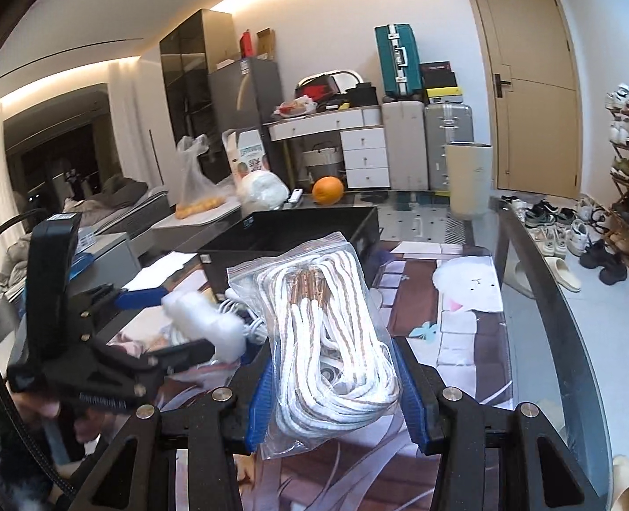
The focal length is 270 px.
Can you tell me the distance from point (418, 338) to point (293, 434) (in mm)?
154

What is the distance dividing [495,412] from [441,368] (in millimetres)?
125

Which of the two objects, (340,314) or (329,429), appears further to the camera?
(340,314)

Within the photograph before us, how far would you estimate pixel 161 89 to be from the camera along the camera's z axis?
241.6cm

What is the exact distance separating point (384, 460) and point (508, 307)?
0.188 metres

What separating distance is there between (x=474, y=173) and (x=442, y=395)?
0.400 meters

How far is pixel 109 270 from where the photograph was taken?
63.7 cm

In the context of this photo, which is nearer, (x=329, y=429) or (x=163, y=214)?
(x=329, y=429)

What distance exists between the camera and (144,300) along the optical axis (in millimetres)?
225

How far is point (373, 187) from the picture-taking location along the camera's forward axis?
2.067m

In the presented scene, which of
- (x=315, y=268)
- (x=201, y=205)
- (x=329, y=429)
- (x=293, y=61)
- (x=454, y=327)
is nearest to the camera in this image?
(x=329, y=429)

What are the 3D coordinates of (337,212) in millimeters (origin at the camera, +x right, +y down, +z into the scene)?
(27, -51, 319)

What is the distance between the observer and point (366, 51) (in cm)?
186.5

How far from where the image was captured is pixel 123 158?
106.96 inches

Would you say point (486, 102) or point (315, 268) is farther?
point (486, 102)

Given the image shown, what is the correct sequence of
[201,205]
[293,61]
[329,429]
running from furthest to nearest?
[293,61], [201,205], [329,429]

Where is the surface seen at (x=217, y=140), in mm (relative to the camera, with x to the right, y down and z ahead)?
(-1025, -1205, 2526)

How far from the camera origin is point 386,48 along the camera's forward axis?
4.854 feet

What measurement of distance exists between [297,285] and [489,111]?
8.065ft

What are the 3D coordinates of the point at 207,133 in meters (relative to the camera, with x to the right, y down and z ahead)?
(-1.157, -1.312, 2.523)

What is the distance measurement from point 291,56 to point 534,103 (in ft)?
7.475

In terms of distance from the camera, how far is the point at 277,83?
2.274m

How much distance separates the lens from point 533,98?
1.410m
